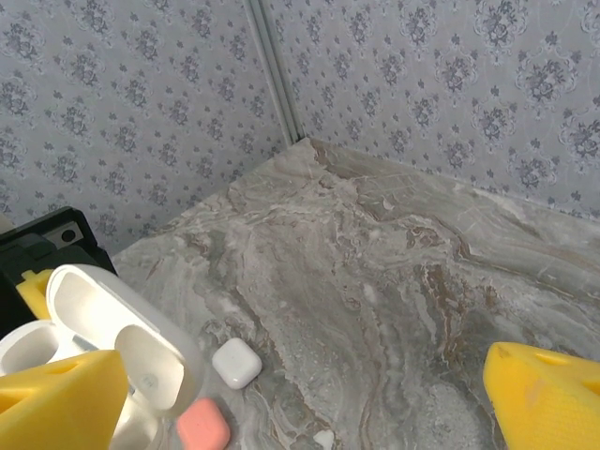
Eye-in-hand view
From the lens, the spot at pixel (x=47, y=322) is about 0.11 meters away.
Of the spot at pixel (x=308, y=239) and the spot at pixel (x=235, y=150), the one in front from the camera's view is the spot at pixel (x=308, y=239).
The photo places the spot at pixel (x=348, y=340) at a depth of 0.42 meters.
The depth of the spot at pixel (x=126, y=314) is 0.10 meters.
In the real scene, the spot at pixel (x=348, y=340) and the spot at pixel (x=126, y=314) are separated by 0.35 meters, point to point.
